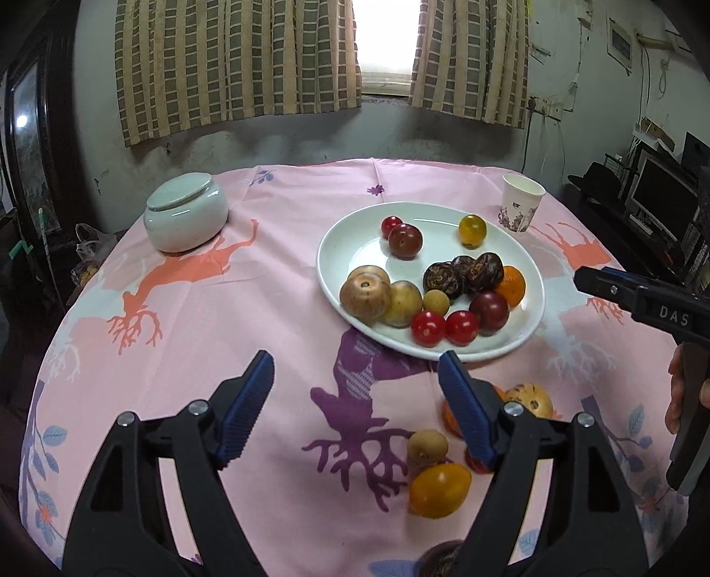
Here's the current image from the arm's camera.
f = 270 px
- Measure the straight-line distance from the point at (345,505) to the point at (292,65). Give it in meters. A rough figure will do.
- approx 0.90 meters
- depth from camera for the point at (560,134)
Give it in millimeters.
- The point at (560,134) sits about 864 millimeters away.
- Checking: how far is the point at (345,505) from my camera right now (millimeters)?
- 140 millimeters, roughly.
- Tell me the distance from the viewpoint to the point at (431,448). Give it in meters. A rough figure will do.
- Somewhere near 0.15 meters.
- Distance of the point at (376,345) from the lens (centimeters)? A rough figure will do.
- Close to 24 centimeters.
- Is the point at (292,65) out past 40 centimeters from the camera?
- yes
